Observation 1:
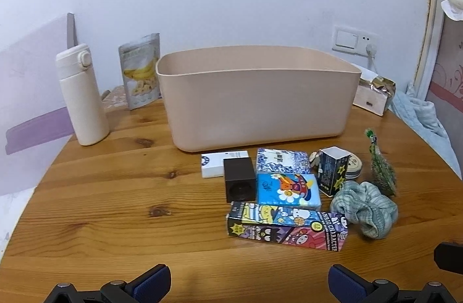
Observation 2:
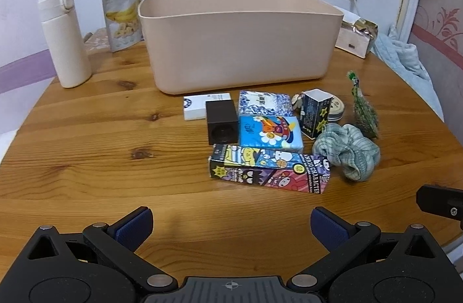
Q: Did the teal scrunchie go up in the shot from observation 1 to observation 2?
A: yes
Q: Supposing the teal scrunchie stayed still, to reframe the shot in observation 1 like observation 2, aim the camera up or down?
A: down
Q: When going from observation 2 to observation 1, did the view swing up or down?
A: up
